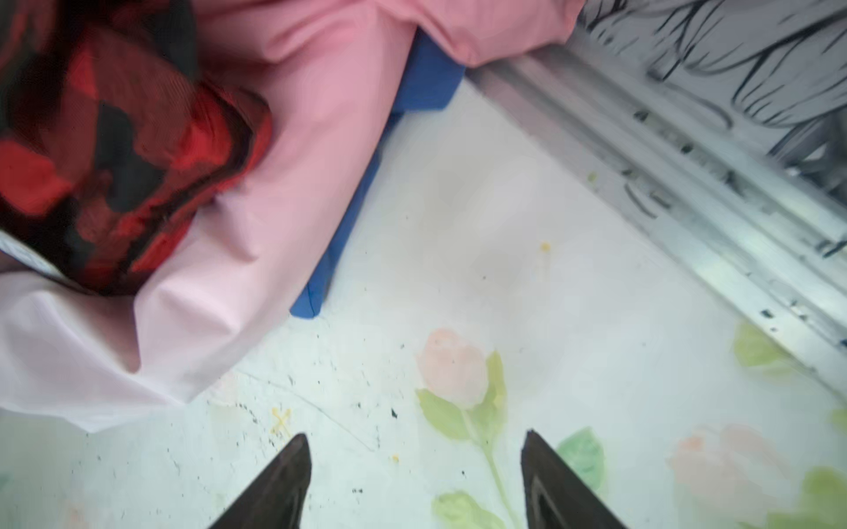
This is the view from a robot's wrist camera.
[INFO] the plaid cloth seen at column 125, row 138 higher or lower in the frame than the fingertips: higher
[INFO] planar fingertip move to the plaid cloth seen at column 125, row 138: left: 11.2 cm / up: 8.1 cm
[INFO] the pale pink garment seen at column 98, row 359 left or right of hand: left
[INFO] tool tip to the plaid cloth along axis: 6.5 cm
